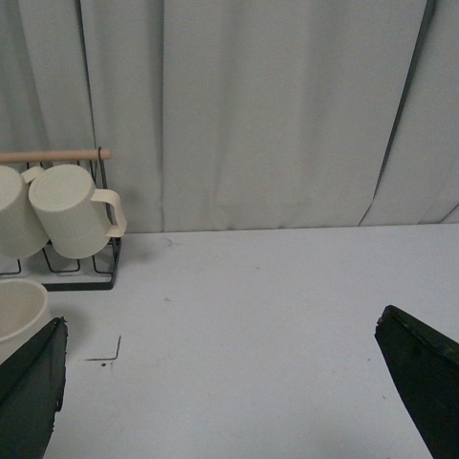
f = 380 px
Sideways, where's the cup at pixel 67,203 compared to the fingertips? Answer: 5 inches to the left
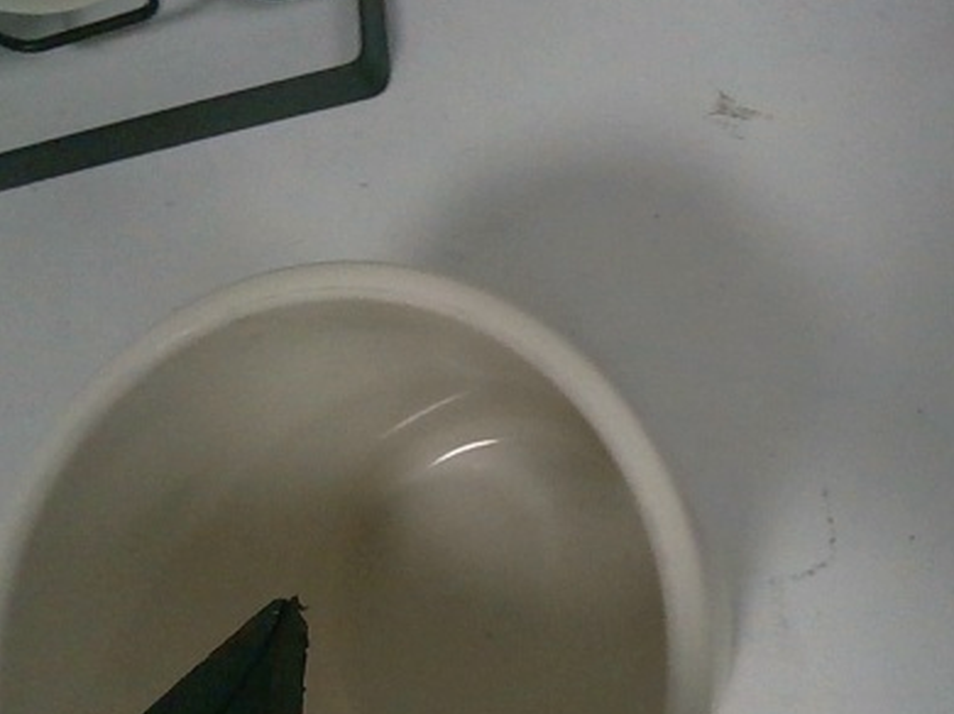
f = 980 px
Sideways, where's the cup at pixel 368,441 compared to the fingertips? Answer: 2 inches to the left
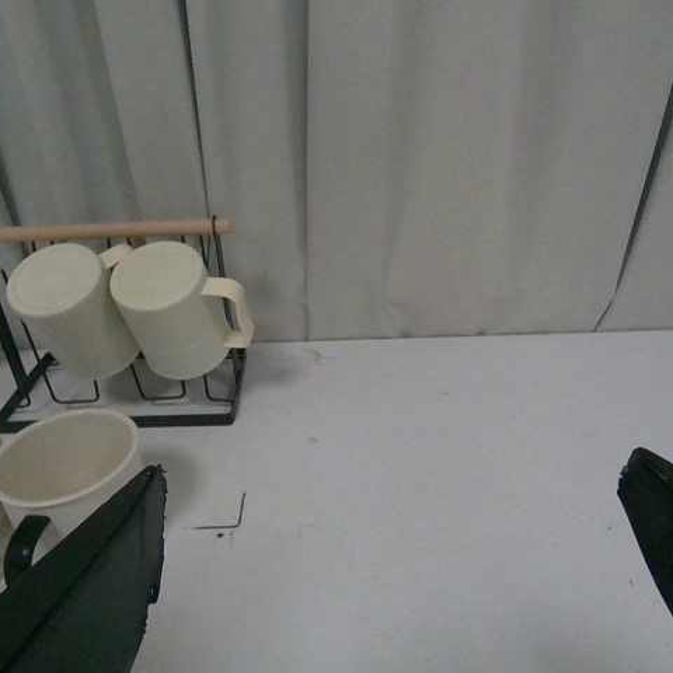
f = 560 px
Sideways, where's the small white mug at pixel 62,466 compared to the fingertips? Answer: 8 inches to the left
